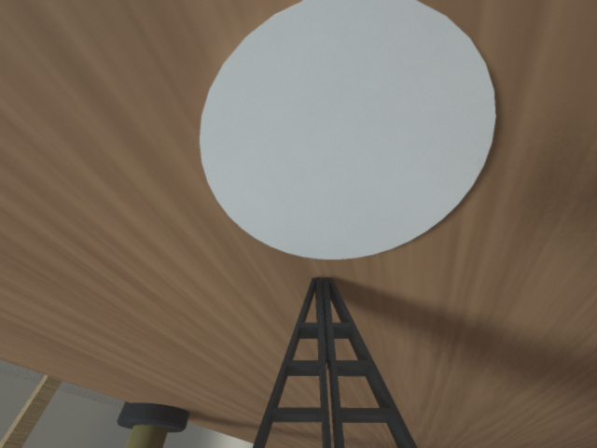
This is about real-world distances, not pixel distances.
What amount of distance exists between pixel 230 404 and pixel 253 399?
0.047 metres

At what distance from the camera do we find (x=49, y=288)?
0.469 ft

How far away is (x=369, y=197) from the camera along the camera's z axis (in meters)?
0.086

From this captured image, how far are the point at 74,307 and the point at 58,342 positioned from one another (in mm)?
74

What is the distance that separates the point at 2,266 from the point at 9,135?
0.091m

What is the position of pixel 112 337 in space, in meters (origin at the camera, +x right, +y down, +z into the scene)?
(-0.136, 0.083, 0.188)

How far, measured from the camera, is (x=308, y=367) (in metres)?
0.096

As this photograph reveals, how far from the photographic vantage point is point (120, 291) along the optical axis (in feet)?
0.468

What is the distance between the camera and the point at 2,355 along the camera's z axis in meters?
0.224

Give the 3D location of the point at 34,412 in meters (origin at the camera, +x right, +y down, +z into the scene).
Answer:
(-1.306, 0.928, 1.272)

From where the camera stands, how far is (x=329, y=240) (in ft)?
0.334

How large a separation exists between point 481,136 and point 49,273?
19.5 centimetres

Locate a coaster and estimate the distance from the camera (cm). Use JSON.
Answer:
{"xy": [347, 126], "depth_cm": 7.0}

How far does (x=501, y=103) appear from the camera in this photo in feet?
0.224

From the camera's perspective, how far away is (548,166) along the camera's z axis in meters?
0.081
